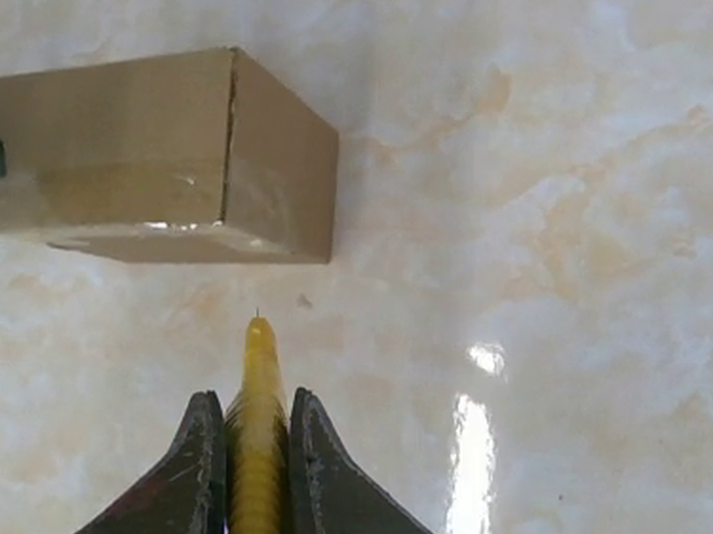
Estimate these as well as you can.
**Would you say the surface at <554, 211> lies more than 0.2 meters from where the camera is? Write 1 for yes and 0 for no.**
1

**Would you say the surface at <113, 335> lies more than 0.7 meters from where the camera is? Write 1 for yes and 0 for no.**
0

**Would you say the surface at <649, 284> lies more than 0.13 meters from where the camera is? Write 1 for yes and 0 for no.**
1

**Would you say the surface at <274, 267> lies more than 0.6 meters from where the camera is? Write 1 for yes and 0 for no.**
0

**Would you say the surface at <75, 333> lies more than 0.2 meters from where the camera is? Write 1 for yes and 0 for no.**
1

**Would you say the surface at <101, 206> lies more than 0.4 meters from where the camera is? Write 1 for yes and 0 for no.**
0

